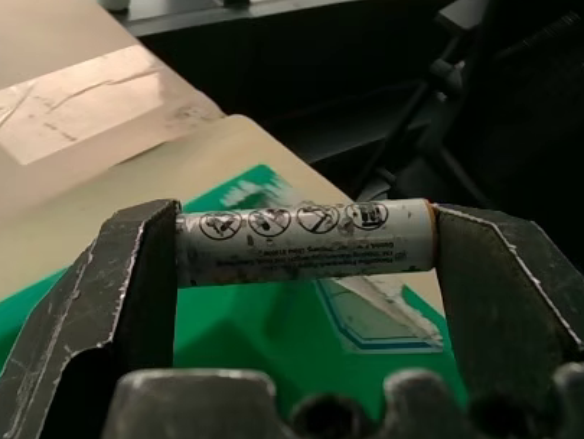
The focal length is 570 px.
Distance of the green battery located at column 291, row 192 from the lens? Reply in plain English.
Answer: I don't see any green battery in this image.
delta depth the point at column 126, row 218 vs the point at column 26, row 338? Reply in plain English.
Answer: The depth gap between the point at column 26, row 338 and the farther point at column 126, row 218 is 2.9 centimetres.
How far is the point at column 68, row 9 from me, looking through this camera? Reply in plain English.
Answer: In camera coordinates, the point at column 68, row 9 has a depth of 35.8 centimetres.
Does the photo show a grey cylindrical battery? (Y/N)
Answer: Y.
